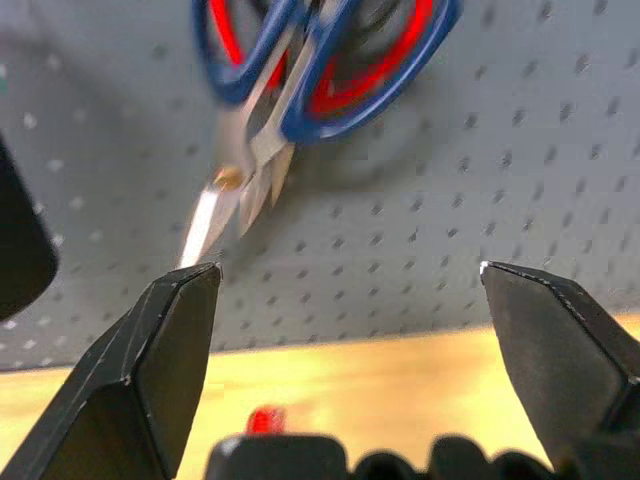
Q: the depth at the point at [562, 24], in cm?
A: 17.4 centimeters
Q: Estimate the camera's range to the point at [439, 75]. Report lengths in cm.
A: 18.5 centimeters
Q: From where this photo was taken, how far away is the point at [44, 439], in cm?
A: 5.4 centimeters
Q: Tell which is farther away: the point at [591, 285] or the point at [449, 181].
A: the point at [591, 285]
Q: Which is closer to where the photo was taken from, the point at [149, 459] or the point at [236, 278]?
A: the point at [149, 459]
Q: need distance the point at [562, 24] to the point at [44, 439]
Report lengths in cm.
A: 22.7 centimeters
